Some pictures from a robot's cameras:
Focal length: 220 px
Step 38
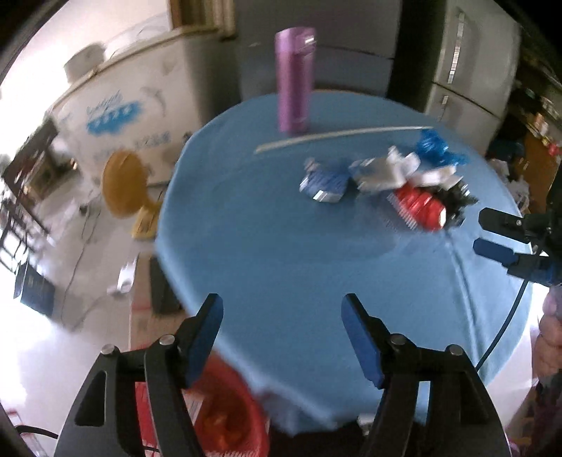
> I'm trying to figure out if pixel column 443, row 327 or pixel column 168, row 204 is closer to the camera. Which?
Pixel column 443, row 327
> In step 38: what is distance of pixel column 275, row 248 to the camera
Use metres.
0.256 m
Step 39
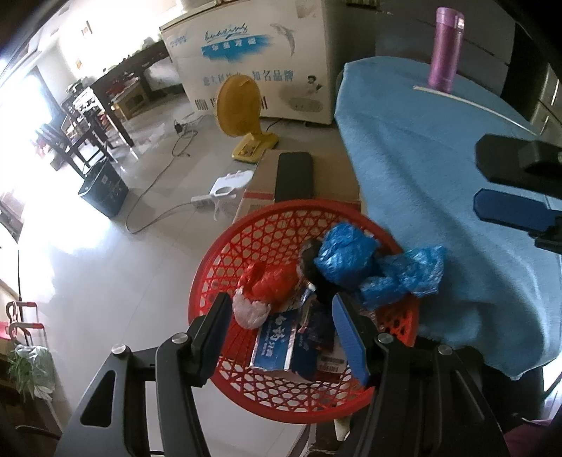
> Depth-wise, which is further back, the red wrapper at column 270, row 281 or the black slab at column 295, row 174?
The black slab
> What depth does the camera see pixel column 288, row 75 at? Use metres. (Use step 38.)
0.300 m
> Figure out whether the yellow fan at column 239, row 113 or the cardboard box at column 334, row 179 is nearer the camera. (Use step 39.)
The cardboard box
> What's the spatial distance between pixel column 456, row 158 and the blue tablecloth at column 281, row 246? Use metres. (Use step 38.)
0.457 m
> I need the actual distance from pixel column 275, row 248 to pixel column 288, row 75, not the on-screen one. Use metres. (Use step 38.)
0.307 m
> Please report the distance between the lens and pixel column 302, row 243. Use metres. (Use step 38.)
0.260 m
